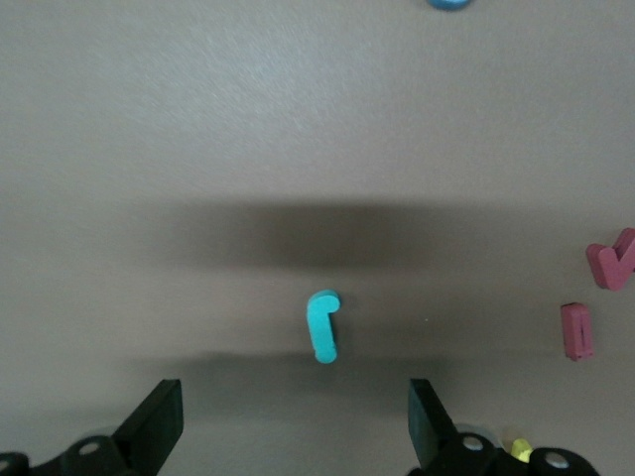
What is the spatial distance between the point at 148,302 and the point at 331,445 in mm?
114

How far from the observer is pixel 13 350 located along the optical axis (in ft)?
0.563

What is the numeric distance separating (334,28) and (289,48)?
20 millimetres

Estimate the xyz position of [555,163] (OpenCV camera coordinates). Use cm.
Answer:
(10.3, -3.5, 16.8)

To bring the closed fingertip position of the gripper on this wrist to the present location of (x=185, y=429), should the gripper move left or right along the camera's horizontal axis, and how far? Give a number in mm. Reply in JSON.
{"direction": "left", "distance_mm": 56}

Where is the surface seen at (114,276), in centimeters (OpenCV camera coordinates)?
(-9.0, 1.5, 16.7)

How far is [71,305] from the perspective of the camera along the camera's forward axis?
0.554ft

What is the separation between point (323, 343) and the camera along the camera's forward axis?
0.573 feet

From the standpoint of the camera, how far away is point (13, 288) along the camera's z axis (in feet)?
0.543

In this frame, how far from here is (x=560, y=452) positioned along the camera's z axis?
96 millimetres

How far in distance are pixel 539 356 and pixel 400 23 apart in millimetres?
167

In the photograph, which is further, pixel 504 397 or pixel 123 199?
pixel 504 397

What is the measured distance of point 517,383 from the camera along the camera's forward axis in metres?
0.192

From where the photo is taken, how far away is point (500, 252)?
176 millimetres

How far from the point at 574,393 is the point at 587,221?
90mm

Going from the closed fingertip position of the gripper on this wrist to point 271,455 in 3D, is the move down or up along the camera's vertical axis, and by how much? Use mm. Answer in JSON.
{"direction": "down", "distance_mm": 45}

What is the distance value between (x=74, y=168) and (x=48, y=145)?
0.51 inches

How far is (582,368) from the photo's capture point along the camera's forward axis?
0.632ft

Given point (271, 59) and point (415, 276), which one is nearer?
point (271, 59)

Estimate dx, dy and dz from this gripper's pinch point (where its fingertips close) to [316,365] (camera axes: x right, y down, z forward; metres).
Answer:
(0.008, -0.003, 0.019)

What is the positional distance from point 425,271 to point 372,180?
1.90 inches

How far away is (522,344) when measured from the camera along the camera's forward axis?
0.187m

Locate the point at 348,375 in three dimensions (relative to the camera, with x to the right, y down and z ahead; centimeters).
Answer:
(1.4, 6.4, 18.6)

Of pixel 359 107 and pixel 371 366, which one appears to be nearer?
pixel 359 107

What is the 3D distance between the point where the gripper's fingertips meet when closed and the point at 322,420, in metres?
0.038
